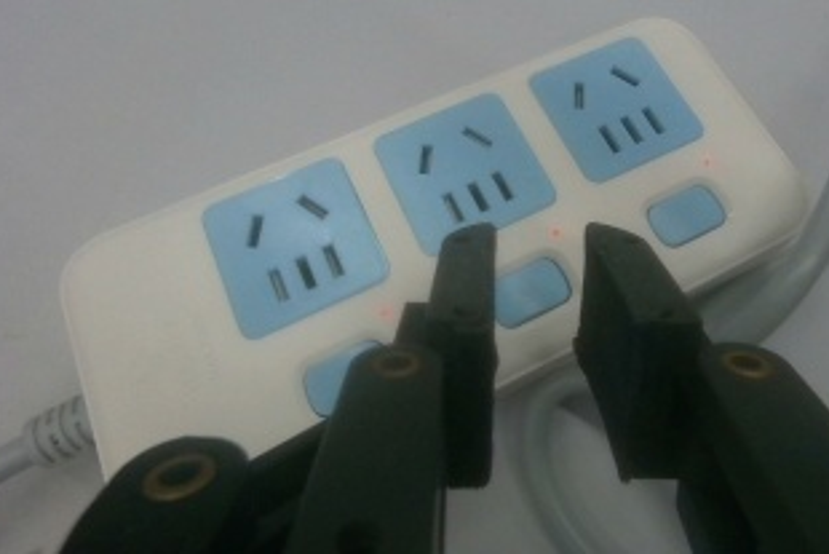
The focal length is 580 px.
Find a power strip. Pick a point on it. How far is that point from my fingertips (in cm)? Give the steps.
Where the fingertips would meet: at (534, 266), depth ≈ 11.2 cm
Power strip: at (231, 295), depth ≈ 12.5 cm
Forward = object depth - fingertip depth = 12.5 - 11.2 = 1.3 cm
Right of the fingertips ≈ -6.4 cm
Down from the fingertips ≈ 0.7 cm
Distance = √(forward² + right² + down²) = √(1.3² + (-6.4)² + 0.7²) = 6.6 cm
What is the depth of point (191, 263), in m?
0.13
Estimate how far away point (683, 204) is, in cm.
13.6
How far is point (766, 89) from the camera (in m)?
0.18
